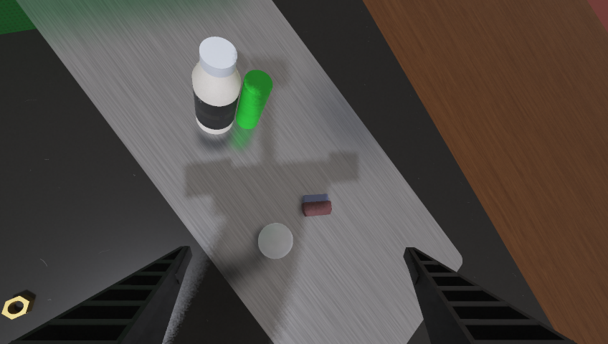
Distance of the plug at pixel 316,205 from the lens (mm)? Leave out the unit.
339
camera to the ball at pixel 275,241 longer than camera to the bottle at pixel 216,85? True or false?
true
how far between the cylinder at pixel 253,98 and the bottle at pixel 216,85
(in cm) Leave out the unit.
4.4
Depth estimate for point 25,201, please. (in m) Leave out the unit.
0.251
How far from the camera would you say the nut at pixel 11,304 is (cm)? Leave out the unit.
22.7
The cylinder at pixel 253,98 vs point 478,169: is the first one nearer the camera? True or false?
true
